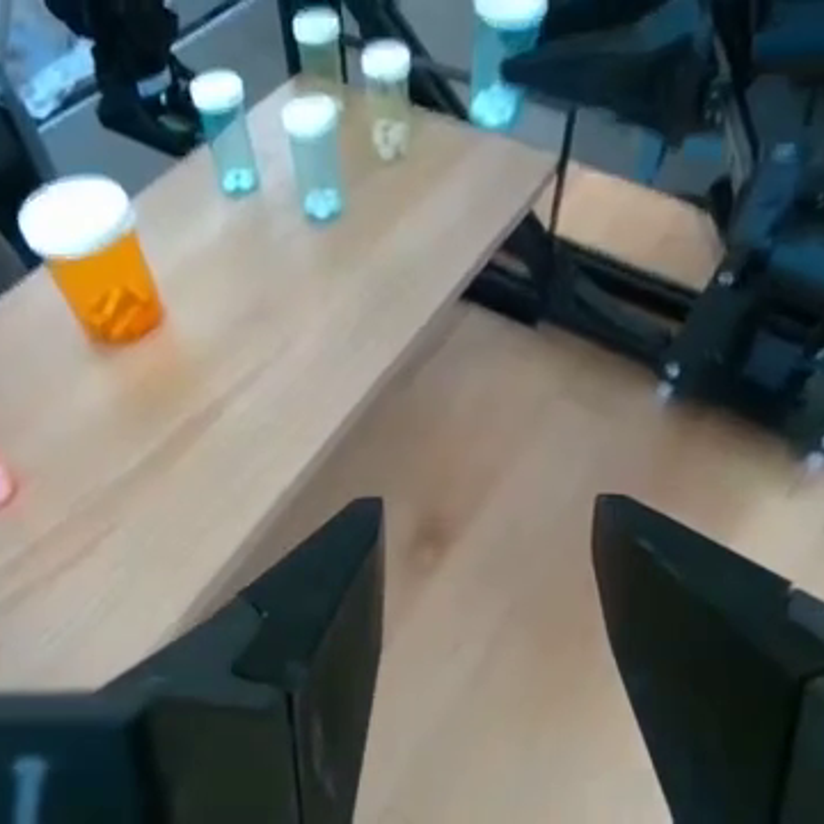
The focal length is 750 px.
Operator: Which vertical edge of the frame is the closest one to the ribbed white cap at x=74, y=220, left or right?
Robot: left
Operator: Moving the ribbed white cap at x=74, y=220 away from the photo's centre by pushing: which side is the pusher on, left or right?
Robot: right
